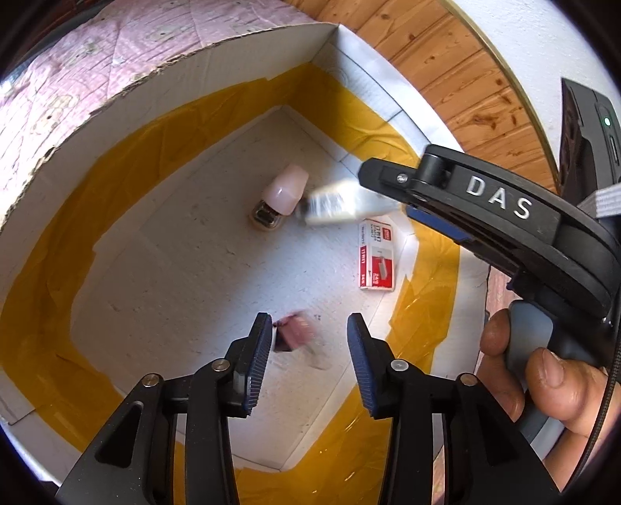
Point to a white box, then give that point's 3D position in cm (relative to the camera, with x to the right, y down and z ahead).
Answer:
(217, 78), at (-4.7, -9.3, 9.3)

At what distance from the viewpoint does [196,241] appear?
168 millimetres

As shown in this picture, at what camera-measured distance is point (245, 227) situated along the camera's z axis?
188 millimetres

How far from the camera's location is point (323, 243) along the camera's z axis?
220 millimetres

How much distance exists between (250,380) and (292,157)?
0.202m

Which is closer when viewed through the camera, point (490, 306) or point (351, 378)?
point (351, 378)

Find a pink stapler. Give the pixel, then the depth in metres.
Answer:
(280,198), 0.165 metres

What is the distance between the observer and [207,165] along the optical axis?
0.589ft

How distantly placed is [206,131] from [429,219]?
163mm

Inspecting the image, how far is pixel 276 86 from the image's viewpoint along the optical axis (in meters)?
0.163

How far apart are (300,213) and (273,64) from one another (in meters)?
0.130

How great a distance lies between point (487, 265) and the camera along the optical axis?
15.7cm

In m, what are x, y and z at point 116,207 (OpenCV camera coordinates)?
(-0.107, -0.028, 0.101)

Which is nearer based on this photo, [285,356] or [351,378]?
[285,356]

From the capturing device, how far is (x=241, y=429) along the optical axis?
0.156m

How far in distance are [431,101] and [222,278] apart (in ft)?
1.727

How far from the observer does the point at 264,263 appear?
191 millimetres

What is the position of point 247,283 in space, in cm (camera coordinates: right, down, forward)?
(-4.7, 2.0, 18.2)

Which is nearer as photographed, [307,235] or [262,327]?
[262,327]

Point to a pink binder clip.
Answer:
(295, 334)
